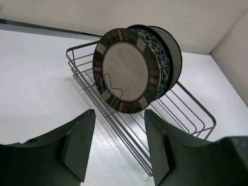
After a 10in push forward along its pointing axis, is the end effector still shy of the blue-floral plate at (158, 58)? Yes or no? No.
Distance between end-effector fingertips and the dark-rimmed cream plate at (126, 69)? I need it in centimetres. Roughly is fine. That's about 26cm.
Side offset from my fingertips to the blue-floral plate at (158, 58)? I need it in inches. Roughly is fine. Best guess: 3in to the right.
